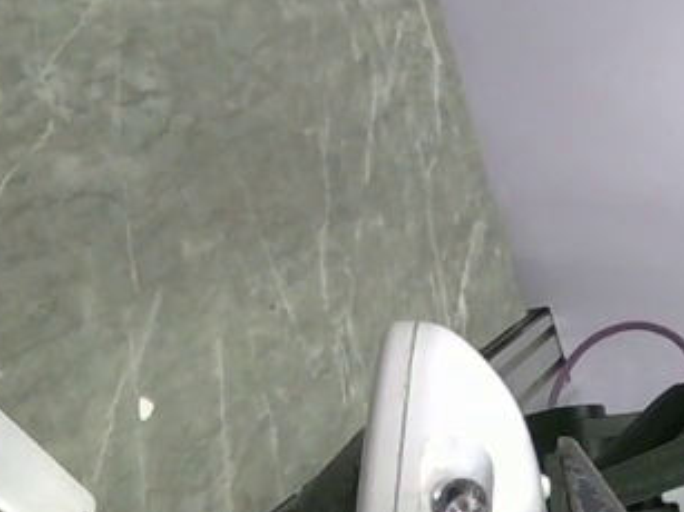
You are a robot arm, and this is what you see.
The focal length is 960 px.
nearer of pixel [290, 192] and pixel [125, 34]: pixel [125, 34]
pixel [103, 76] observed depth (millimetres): 445
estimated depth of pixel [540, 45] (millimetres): 764
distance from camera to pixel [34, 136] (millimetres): 407
